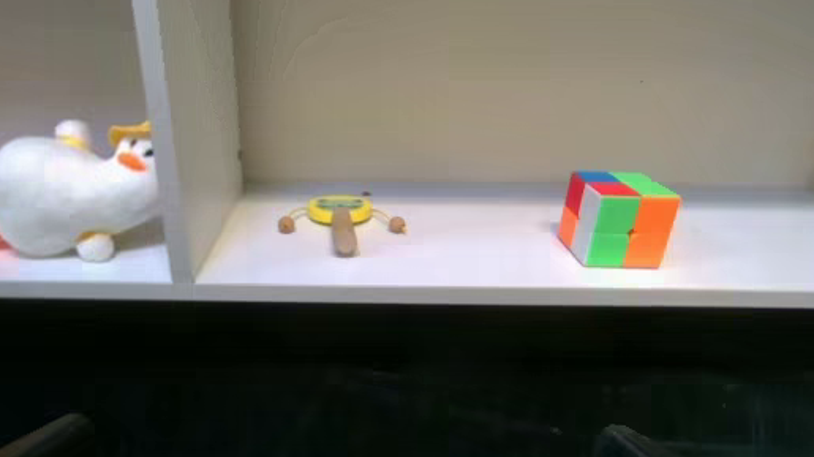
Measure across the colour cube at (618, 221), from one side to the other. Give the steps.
True span ~ 6.3 cm
Edge pixels: (615, 267), (623, 172)
Apparent span = sqrt((623 - 615)**2 + (267 - 172)**2) = 95 px
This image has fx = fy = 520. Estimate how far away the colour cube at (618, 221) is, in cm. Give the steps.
Distance from the camera = focal length * true span / apparent span = 520 * 6.3 / 95 = 34.5 cm
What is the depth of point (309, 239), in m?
0.37
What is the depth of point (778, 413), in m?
0.33
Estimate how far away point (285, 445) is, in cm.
30.9
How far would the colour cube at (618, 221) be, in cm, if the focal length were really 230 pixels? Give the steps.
Distance from the camera = focal length * true span / apparent span = 230 * 6.3 / 95 = 15.3 cm
